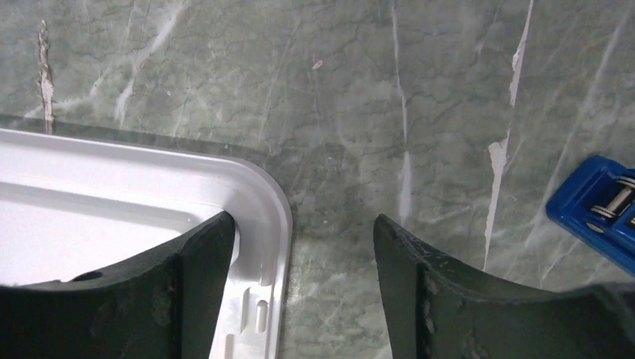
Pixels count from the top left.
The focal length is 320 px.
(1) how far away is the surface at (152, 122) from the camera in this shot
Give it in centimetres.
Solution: 15.9 centimetres.
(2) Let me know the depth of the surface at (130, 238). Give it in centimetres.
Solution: 16.2 centimetres.
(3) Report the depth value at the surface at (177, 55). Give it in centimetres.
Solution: 15.2 centimetres.
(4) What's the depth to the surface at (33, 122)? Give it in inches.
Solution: 6.6 inches.
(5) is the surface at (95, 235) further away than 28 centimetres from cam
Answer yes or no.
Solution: No.
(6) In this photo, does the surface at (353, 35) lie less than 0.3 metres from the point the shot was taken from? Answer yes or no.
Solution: Yes.
